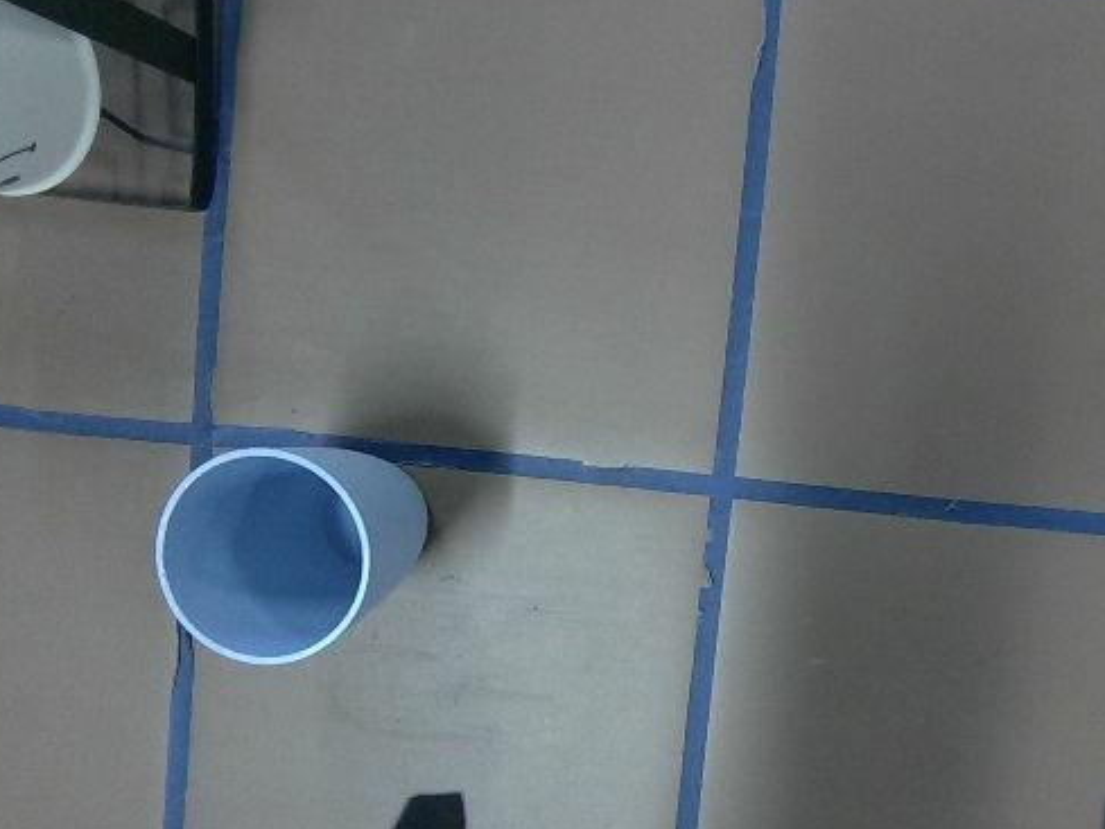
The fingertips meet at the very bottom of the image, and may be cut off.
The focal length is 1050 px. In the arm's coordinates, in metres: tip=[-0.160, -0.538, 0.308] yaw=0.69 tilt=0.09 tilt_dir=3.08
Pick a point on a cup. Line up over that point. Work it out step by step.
Cup: pixel (35, 80)
Where the gripper would land: (768, 541)
Offset right in the picture ~ -0.256 m
Offset up in the picture ~ 0.179 m
Picture right, in the arm's axes = (cos(yaw), sin(yaw)) = (cos(0.69), sin(0.69)) = (0.771, 0.637)
Picture up, in the arm's axes = (-sin(yaw), cos(yaw)) = (-0.637, 0.771)
Move = offset right * picture right + offset up * picture up = -0.256 * (0.771, 0.637) + 0.179 * (-0.637, 0.771) = (-0.311, -0.025) m
Target = tip + move = (-0.160, -0.538) + (-0.311, -0.025) = (-0.471, -0.563) m
Distance to move = sqrt((-0.311)**2 + (-0.025)**2) = 0.312 m
Lined up to begin with (within 0.02 m)? 0.312 >= 0.02, so no
